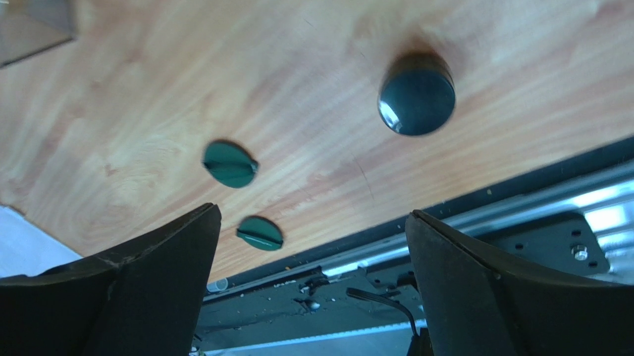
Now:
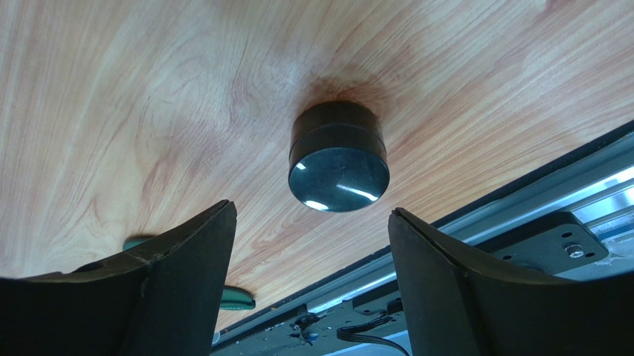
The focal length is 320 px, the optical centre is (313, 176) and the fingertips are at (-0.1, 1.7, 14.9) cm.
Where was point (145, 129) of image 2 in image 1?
[282, 40]
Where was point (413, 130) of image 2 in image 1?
[477, 93]
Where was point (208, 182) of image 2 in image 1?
[303, 101]
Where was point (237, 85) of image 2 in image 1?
[362, 22]
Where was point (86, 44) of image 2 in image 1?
out of view
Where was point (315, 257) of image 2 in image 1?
[354, 206]
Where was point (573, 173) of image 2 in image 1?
[592, 180]
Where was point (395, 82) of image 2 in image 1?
[475, 49]
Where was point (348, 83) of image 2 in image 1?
[441, 41]
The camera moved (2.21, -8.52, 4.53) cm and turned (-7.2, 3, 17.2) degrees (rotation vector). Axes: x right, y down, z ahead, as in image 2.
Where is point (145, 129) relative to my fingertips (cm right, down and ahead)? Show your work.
Same point in image 1: (282, 40)
Lens distortion: small
Corrected for the turn = (282, 40) rotated by (7.2, -3, -17.2) degrees = (215, 8)
Disparity in y = 8 − 129 = -121 px
Pixels from centre = 8 − 176 = -168 px
Depth = (focal length × move down − pixels from centre × move ahead) ÷ disparity = (320 × (-8.52) − (-168) × 4.53) ÷ (-121) = (-2726.4 − (-761.04)) ÷ (-121) = -1965.36 ÷ (-121) = 16.2 cm
Right of the camera = (x − centre x) × depth ÷ focal length = (145 − 313) × 16.2 ÷ 320 = -8.5 cm
Down from the camera = (y − centre y) × depth ÷ focal length = (129 − 176) × 16.2 ÷ 320 = -2.4 cm
Offset = (right, down, depth) − fingertips = (-8.5, -2.4, 16.2) − (-0.1, 1.7, 14.9) = (-8.4, -4.1, 1.3) cm
Between the fingers? no
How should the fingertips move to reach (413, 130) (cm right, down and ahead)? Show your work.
Same point in image 1: (477, 93)
Lens distortion: small
Corrected for the turn = (477, 93) rotated by (7.2, -3, -17.2) degrees = (426, 7)
Disparity in y = 7 − 130 = -123 px
Pixels from centre = 7 − 176 = -169 px
Depth = (focal length × move down − pixels from centre × move ahead) ÷ disparity = (320 × (-8.52) − (-169) × 4.53) ÷ (-123) = (-2726.4 − (-765.57)) ÷ (-123) = -1960.83 ÷ (-123) = 15.9 cm
Right of the camera = (x − centre x) × depth ÷ focal length = (413 − 313) × 15.9 ÷ 320 = 5.0 cm
Down from the camera = (y − centre y) × depth ÷ focal length = (130 − 176) × 15.9 ÷ 320 = -2.3 cm
Offset = (right, down, depth) − fingertips = (5.0, -2.3, 15.9) − (-0.1, 1.7, 14.9) = (5.1, -4.0, 1.0) cm
Between the fingers? no
